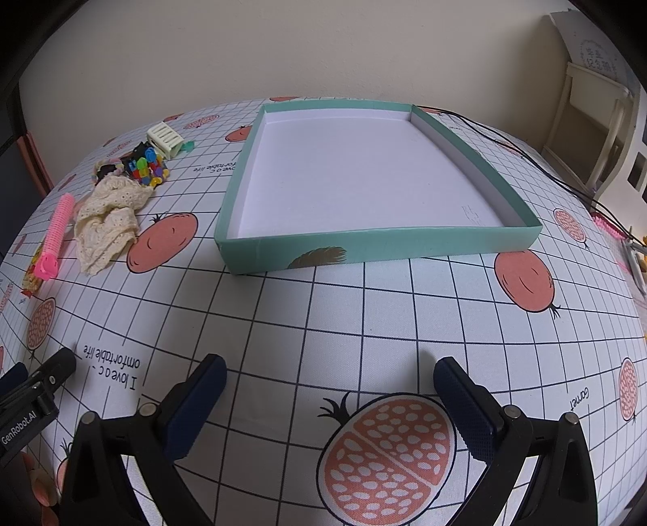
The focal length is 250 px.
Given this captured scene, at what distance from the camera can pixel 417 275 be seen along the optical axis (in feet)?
0.472

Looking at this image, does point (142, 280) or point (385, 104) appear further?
point (385, 104)

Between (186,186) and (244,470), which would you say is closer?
(244,470)

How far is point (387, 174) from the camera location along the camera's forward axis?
206 mm

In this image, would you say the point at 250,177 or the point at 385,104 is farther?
the point at 385,104

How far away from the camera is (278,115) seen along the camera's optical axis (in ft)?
0.952

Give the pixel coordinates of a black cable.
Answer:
(525,158)

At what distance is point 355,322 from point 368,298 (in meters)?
0.017

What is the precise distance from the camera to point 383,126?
285 millimetres

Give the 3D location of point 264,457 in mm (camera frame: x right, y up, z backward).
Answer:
(-27, -75, -88)

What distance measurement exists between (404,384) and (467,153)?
24.2 cm

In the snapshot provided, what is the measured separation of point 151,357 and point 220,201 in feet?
0.446

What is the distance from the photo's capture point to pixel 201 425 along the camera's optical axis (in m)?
0.076

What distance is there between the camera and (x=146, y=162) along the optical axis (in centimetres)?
18.6

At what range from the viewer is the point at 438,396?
10.3cm

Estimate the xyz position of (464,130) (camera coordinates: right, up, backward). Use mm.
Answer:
(242, 275, -328)

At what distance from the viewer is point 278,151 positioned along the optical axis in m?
0.233

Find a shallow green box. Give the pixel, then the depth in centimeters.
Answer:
[384, 243], 13.5 centimeters

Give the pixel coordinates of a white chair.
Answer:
(594, 121)

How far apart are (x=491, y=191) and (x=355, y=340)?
0.194m
